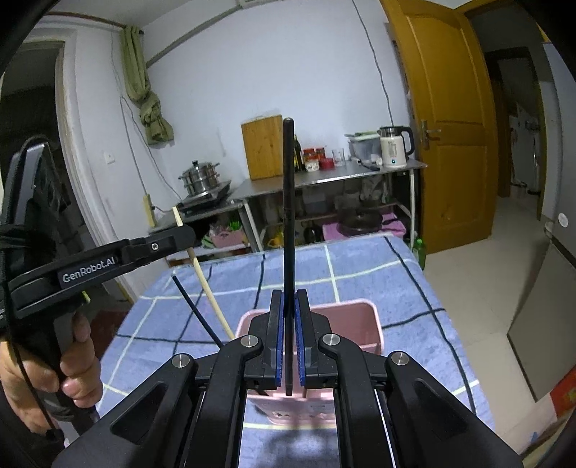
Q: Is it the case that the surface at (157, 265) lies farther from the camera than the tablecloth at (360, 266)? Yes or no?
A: yes
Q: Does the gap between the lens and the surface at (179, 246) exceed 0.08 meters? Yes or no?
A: yes
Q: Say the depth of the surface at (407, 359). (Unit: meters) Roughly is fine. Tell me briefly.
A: Along the camera's viewing axis, the surface at (407, 359) is 0.06 meters out.
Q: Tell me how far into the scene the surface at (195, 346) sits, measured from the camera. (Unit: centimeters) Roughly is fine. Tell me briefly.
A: The surface at (195, 346) appears at a camera distance of 38 centimeters.
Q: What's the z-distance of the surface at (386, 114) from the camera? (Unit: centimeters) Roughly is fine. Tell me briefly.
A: The z-distance from the camera to the surface at (386, 114) is 132 centimeters.
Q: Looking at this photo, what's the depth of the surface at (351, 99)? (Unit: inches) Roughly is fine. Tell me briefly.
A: The surface at (351, 99) has a depth from the camera of 51 inches.
